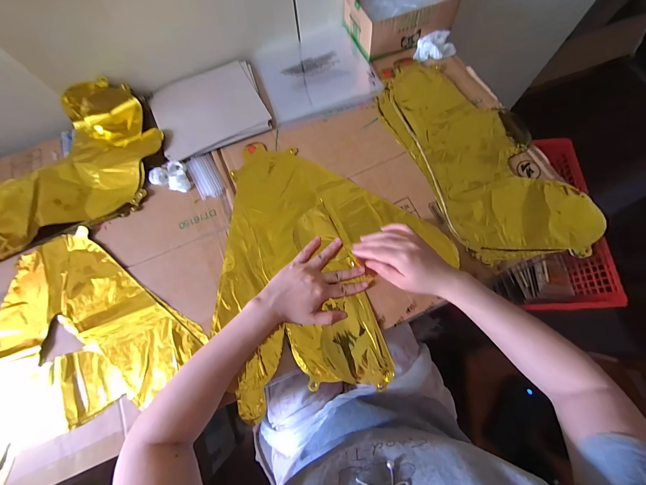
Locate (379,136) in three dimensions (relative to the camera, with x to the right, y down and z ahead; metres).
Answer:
(0.101, -0.191, 0.499)

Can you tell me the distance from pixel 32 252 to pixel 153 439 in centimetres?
39.4

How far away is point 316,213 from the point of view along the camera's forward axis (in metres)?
0.458

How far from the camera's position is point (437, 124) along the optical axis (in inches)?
19.58

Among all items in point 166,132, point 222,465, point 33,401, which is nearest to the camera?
point 33,401

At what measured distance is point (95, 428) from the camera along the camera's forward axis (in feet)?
1.267

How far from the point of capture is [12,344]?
0.425 m

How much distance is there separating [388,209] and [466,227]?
0.408 feet

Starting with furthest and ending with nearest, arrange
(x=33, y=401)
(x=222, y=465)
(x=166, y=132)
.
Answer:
(x=222, y=465) → (x=166, y=132) → (x=33, y=401)

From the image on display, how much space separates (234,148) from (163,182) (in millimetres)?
138

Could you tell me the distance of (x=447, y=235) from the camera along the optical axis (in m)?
0.444

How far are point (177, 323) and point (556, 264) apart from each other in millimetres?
980

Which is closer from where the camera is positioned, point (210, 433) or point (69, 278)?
point (69, 278)

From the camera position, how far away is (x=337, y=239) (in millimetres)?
439

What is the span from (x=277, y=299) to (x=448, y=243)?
279 millimetres

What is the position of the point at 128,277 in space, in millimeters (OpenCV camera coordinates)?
(-308, 56, 441)

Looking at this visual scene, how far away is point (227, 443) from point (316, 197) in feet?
3.184

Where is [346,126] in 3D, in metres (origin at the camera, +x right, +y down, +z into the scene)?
(0.043, -0.213, 0.512)

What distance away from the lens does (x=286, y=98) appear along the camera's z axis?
2.145 feet

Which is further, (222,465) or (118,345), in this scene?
(222,465)

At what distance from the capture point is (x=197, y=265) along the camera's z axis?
17.48 inches

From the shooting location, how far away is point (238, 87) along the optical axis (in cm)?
54.3

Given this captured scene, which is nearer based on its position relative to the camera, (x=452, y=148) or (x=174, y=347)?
(x=174, y=347)
